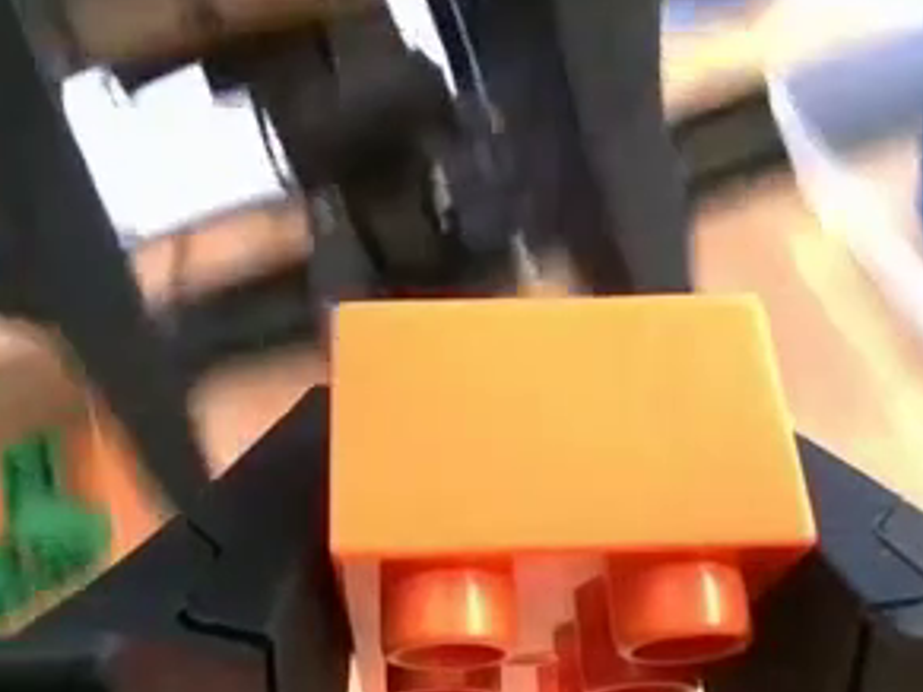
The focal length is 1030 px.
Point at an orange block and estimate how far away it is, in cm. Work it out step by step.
Pixel: (569, 522)
Edges: (331, 529), (809, 519)
Apparent size = sqrt((809 - 331)^2 + (529 - 519)^2) = 478 px
Real size ≈ 3.3 cm
Depth = focal length * real size / apparent size = 1030 * 3.3 / 478 = 7.1 cm
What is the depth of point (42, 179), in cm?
12.3
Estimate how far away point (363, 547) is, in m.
0.068
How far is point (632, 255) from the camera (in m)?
0.143
